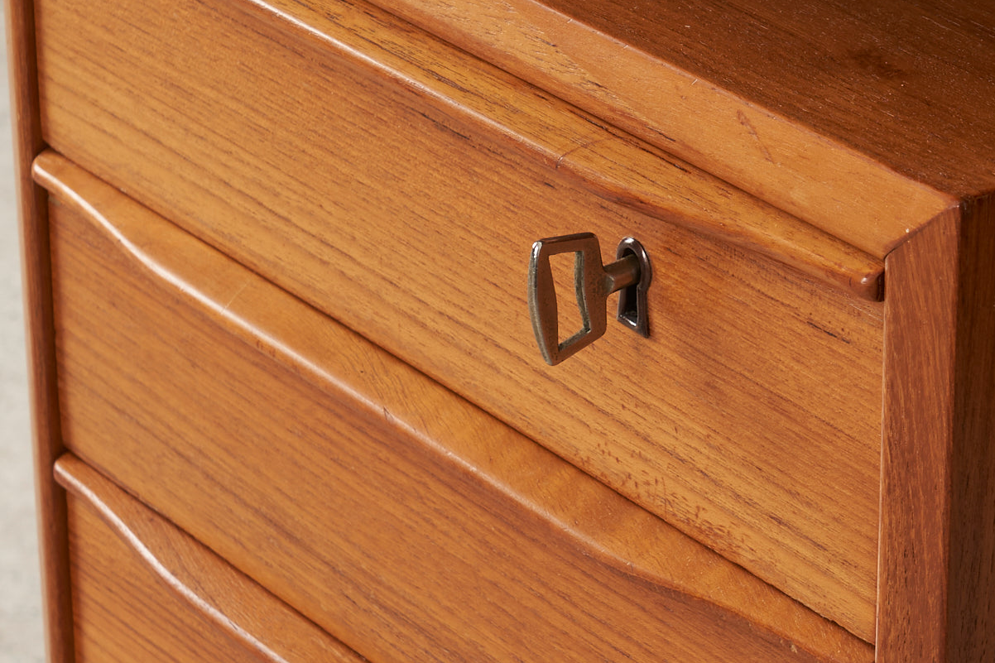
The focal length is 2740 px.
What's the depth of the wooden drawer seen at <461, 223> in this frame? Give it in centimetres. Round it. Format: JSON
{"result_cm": 95}
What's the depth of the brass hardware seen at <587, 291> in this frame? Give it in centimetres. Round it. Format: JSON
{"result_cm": 87}
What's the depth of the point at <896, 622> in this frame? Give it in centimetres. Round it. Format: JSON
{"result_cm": 83}
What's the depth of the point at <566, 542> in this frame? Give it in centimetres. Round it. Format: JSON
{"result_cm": 96}
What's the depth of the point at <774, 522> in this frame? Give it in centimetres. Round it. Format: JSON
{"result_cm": 87}
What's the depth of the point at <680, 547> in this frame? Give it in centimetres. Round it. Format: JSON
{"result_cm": 91}
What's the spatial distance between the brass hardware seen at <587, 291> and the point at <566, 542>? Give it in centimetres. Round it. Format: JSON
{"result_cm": 12}
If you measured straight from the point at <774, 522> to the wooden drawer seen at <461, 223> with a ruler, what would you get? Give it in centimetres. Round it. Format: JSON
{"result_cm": 16}
